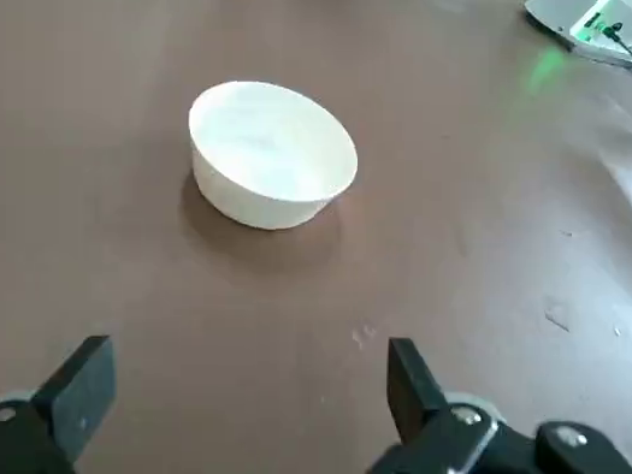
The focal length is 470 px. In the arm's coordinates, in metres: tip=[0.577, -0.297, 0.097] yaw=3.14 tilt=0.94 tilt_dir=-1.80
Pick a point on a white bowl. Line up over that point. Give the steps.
White bowl: pixel (273, 158)
Spot straight below the gripper: (202, 434)
Gap right in the image: about 0.030 m
Gap up in the image: about 0.196 m
Image right, in the arm's axes = (cos(yaw), sin(yaw)) = (cos(3.14), sin(3.14)) = (-1.000, 0.002)
Image up, in the arm's axes = (-sin(yaw), cos(yaw)) = (-0.002, -1.000)
Move = gap right * image right + gap up * image up = 0.030 * (-1.000, 0.002) + 0.196 * (-0.002, -1.000) = (-0.030, -0.196) m
Target = tip + move = (0.577, -0.297) + (-0.030, -0.196) = (0.547, -0.493) m
Distance to move = sqrt((-0.030)^2 + (-0.196)^2) = 0.198 m
Lined up before the move (within 0.02 m)? 0.198 >= 0.02, so no
